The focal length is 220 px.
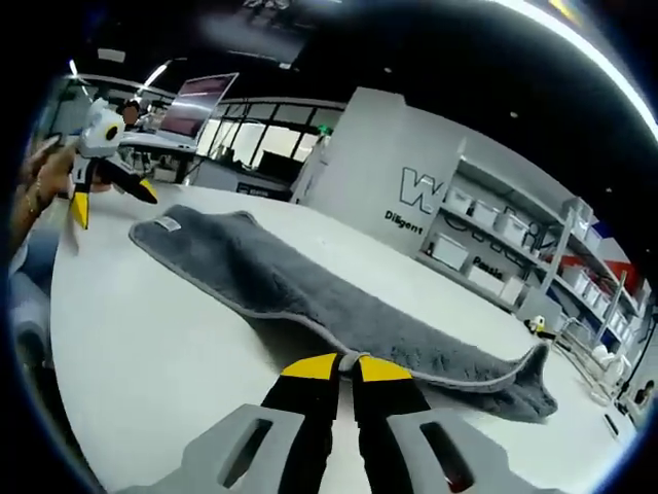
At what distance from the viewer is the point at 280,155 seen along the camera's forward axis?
362.0cm

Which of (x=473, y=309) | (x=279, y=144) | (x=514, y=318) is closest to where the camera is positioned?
(x=473, y=309)

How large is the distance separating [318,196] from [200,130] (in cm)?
250.6

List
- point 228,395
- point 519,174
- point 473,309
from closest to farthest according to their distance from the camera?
point 228,395
point 473,309
point 519,174

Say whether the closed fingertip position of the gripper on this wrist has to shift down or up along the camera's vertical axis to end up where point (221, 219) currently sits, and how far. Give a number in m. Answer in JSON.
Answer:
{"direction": "up", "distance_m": 0.128}

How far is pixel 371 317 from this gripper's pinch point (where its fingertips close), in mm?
163

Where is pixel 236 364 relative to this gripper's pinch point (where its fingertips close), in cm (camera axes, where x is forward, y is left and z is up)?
(0.7, 8.9, -2.5)

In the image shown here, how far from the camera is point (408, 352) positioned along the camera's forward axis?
234 mm

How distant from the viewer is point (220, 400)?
0.326ft

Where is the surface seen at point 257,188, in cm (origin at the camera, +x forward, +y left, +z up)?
(231.7, 97.8, 79.3)

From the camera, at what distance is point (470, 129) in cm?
218.2

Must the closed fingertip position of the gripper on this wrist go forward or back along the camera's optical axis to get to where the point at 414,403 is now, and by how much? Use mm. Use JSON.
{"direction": "back", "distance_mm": 65}

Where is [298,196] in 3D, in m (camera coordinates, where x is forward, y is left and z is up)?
(2.650, 0.543, 0.771)

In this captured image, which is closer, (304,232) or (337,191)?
(304,232)

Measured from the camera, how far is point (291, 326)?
21.1 cm

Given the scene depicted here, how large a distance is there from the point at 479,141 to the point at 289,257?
3.054 m

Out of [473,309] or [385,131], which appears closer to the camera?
[473,309]

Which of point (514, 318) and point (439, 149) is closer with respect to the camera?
point (514, 318)

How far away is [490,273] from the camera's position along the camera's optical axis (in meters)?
2.281

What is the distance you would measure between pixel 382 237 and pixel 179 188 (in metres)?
2.511

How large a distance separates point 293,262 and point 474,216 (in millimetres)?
2199

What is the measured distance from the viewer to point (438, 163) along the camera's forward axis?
7.970 feet

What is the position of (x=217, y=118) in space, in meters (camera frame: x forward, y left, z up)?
(4.246, 3.319, 3.694)

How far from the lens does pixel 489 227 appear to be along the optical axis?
5.885ft

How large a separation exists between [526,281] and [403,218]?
1883mm

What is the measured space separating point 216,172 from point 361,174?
5.989 ft

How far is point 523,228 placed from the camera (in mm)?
1622
